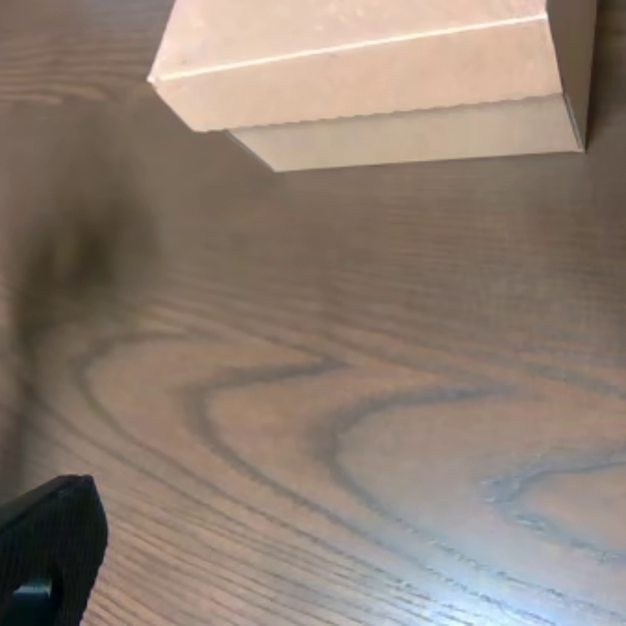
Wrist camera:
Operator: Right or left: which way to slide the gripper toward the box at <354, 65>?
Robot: Left
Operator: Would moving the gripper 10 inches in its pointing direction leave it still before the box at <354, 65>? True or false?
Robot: False
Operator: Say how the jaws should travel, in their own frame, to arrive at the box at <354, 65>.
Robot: Left by 0.5 inches, up by 2.2 inches, forward by 7.9 inches
